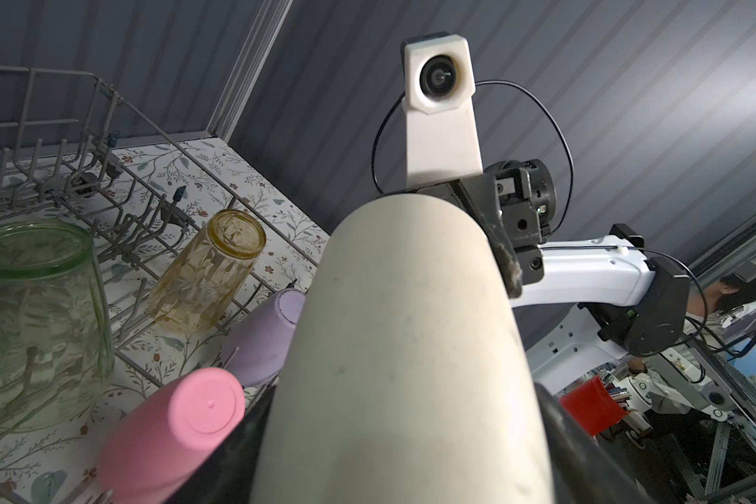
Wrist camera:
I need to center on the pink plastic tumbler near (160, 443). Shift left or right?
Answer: Left, that's it.
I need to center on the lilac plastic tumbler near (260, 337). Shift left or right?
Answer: Left, that's it.
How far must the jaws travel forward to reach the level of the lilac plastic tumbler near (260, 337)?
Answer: 7.7 inches ahead.
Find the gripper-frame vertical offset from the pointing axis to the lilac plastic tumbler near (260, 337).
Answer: It's 7.0 inches down.
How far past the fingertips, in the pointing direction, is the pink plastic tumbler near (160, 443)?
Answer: Roughly 2.9 inches.
